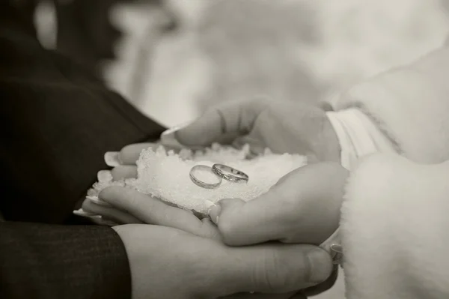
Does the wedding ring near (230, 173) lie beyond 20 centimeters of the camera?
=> yes
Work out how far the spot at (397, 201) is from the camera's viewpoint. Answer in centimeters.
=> about 31.4 centimeters
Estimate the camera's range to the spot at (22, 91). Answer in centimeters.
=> about 41.3 centimeters
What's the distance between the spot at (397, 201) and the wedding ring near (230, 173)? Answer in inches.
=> about 3.5 inches
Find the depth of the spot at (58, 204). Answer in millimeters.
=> about 389 millimeters
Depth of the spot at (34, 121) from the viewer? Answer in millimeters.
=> about 404 millimeters
